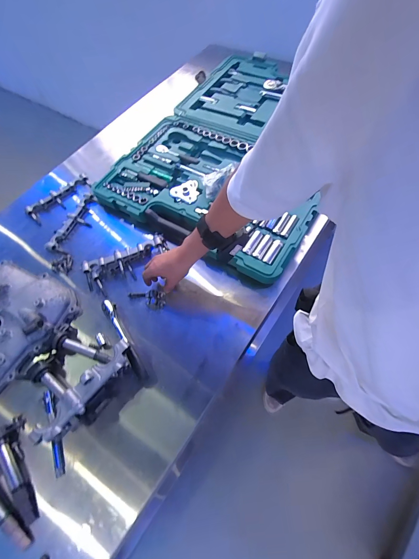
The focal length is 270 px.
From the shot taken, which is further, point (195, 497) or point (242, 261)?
point (195, 497)

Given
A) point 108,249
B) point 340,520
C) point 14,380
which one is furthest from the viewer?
point 340,520

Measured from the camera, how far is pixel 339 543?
3.394 feet

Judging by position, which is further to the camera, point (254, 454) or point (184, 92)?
point (254, 454)

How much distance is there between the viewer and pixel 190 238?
48.8cm

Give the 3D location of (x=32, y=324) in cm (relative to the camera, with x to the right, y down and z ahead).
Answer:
(-35.3, 9.0, 53.4)

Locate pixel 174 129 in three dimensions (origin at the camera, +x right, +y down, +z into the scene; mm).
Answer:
(-107, -455, 815)

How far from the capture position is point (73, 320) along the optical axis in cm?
60.8

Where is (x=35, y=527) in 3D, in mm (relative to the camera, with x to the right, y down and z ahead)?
(-284, 404, 437)

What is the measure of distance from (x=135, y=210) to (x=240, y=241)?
317mm

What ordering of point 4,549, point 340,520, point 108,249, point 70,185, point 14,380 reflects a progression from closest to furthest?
point 4,549
point 14,380
point 108,249
point 70,185
point 340,520

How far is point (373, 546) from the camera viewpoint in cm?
100.0

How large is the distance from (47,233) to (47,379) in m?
0.401

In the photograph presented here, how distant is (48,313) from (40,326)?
36 millimetres

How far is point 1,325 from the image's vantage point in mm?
575

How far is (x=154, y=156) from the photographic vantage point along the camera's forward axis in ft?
2.511

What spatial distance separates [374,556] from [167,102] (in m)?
1.878

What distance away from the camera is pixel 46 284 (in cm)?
62.0

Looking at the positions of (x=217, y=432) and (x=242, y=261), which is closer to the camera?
(x=242, y=261)

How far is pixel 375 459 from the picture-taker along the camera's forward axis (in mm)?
1139

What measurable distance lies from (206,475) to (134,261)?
3.694 ft

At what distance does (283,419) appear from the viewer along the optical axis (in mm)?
1290

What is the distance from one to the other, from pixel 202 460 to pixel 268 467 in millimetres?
307
